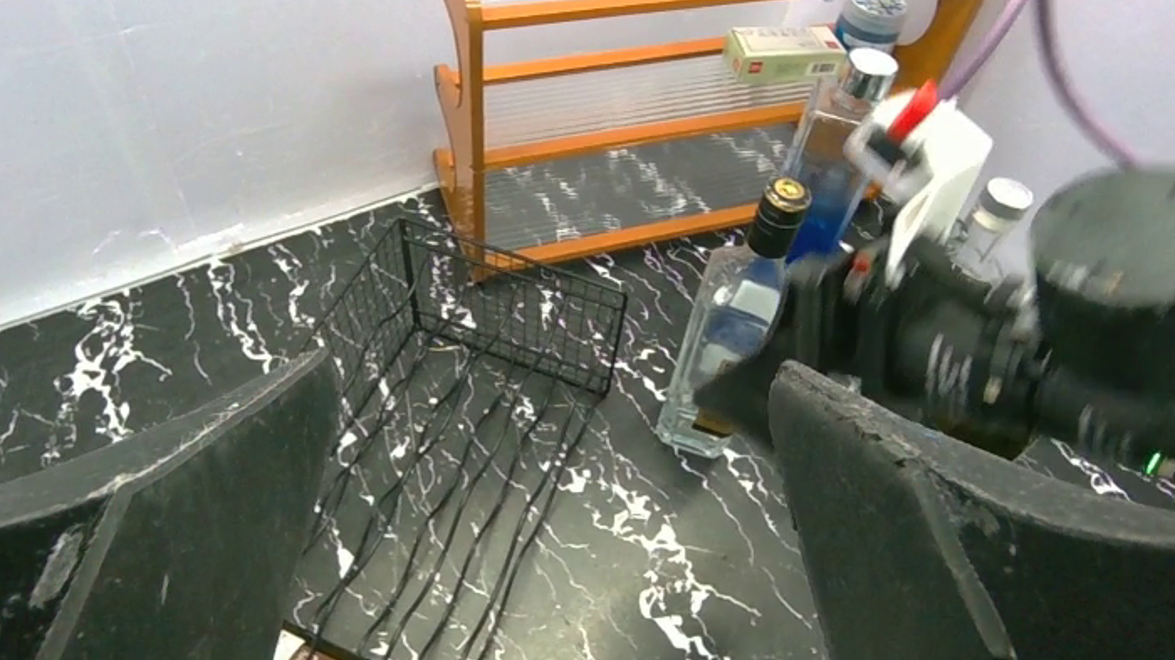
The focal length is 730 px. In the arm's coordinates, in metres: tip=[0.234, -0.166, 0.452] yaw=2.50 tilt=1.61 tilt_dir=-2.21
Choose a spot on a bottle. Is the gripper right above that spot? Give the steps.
Bottle: pixel (744, 274)
Where the gripper would land: below the picture
Gap right in the picture ≈ 0.146 m
Gap up in the picture ≈ 0.242 m
Picture right, in the arm's axes = (cos(yaw), sin(yaw)) = (cos(2.50), sin(2.50)) = (-0.801, 0.598)
Picture up, in the arm's axes = (-sin(yaw), cos(yaw)) = (-0.598, -0.801)
Move = gap right * picture right + gap up * picture up = 0.146 * (-0.801, 0.598) + 0.242 * (-0.598, -0.801) = (-0.262, -0.107) m
Target = tip + move = (0.234, -0.166) + (-0.262, -0.107) = (-0.028, -0.273) m
Distance to move = sqrt((-0.262)^2 + (-0.107)^2) = 0.283 m
Lined up (within 0.02 m)? 0.283 >= 0.02, so no
